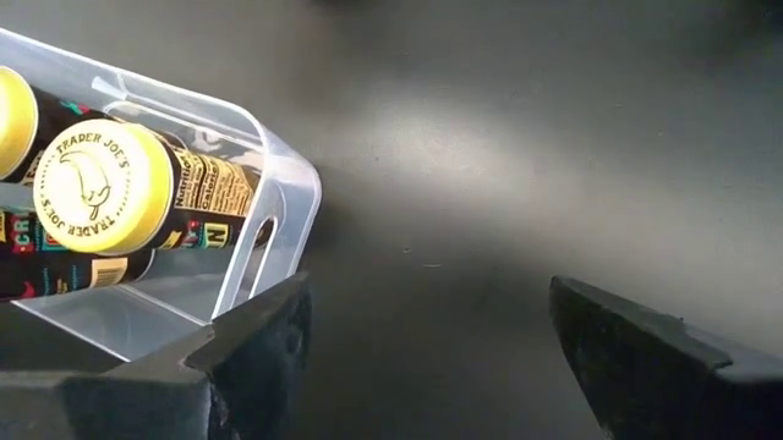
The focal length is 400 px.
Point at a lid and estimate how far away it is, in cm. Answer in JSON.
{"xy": [102, 188], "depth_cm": 14.0}
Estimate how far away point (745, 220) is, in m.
0.200
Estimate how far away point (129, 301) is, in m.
0.258
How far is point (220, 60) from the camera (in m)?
0.265
